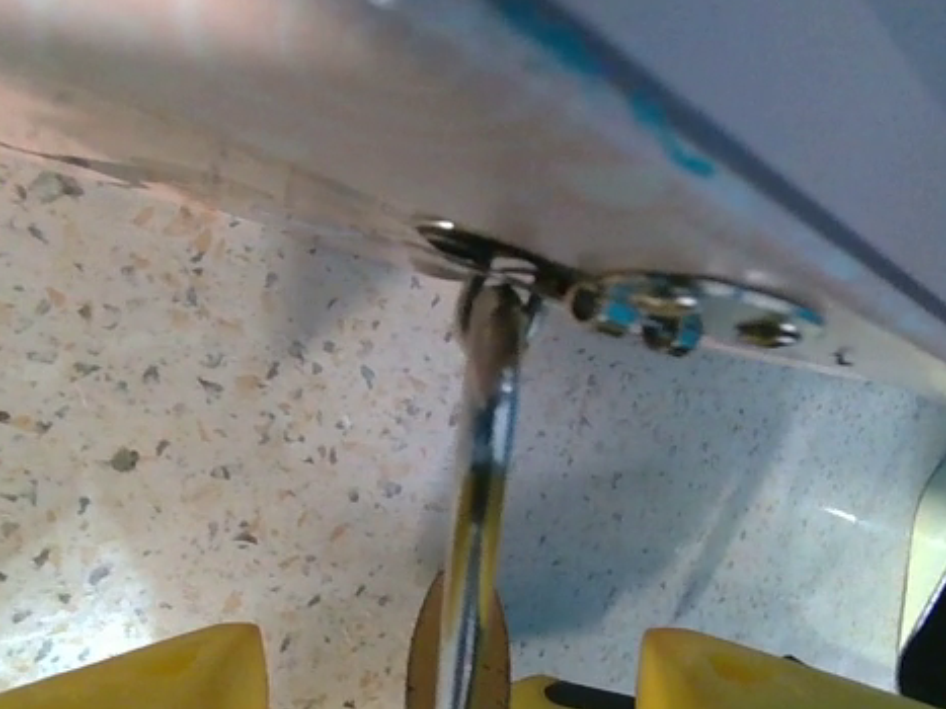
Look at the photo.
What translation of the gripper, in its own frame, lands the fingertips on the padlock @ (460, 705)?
right by 1 millimeter / down by 5 millimeters / back by 1 millimeter
